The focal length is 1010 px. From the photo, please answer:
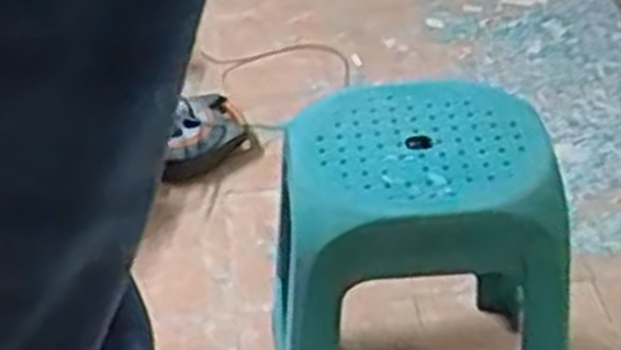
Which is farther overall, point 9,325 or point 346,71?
point 346,71

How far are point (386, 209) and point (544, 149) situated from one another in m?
0.20

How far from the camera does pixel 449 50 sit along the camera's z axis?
205.7 cm

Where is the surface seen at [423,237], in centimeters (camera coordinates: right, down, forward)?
(12.3, 6.9, 112.6)

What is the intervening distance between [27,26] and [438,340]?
143.0 centimetres

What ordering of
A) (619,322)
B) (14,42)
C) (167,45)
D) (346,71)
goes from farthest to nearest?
(346,71) > (619,322) > (167,45) > (14,42)

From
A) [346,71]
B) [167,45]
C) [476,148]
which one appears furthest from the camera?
[346,71]

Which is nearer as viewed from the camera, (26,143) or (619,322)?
(26,143)

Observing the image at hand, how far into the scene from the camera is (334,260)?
1.10 meters

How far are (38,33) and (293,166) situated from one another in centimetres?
98.2

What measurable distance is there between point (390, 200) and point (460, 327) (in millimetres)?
534

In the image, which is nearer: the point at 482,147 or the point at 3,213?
the point at 3,213

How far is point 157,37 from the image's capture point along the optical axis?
21.8 cm

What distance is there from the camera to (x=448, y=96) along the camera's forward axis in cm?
123.5

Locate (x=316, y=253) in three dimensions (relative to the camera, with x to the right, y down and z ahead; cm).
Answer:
(0.6, 8.6, 110.8)

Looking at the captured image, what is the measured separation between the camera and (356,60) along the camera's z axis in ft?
6.69

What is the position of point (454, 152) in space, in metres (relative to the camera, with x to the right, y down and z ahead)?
(0.164, -0.026, 1.175)

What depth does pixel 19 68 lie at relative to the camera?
0.664 feet

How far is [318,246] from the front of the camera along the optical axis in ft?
3.66

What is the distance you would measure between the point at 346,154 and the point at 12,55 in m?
0.98

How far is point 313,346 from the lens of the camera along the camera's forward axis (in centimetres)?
118.6

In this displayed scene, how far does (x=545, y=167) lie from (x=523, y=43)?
915 millimetres

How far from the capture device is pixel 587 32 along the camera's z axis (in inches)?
79.74
